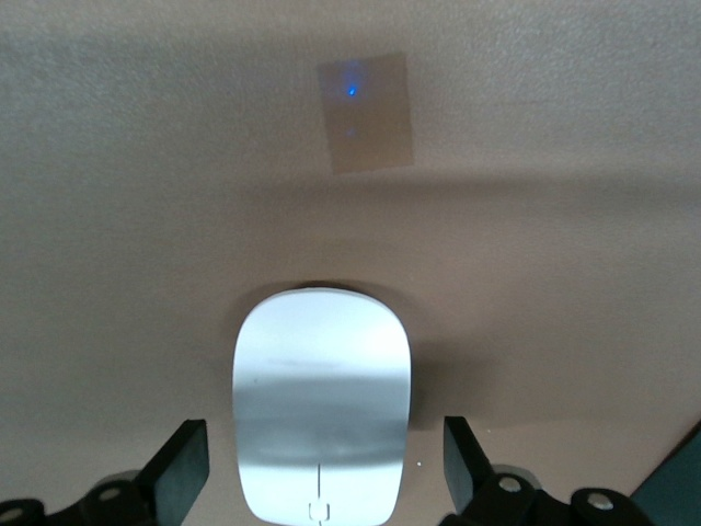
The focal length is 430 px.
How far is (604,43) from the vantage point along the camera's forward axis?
11.4cm

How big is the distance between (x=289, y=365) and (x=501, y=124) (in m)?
0.101

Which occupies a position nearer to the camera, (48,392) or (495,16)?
(495,16)

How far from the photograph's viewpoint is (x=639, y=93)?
0.118 m

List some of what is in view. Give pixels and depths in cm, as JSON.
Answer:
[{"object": "mouse", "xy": [323, 406], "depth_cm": 14.7}]

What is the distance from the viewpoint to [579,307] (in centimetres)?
14.7

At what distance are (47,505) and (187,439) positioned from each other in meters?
0.119

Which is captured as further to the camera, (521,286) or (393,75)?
(521,286)

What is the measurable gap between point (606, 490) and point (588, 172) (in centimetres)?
8.7

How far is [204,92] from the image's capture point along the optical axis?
0.121 m

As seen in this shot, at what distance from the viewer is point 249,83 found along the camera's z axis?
11.9 cm

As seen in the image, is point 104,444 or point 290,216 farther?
point 104,444

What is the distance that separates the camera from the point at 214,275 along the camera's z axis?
0.145m

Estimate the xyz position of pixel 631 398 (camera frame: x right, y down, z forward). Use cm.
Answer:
(10.7, 5.0, 16.2)

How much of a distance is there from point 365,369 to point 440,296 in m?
0.036

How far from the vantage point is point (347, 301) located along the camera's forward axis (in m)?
0.139

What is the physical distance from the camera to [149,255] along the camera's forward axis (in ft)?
0.466

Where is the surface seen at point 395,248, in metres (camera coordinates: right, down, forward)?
(0.014, -0.006, 0.139)
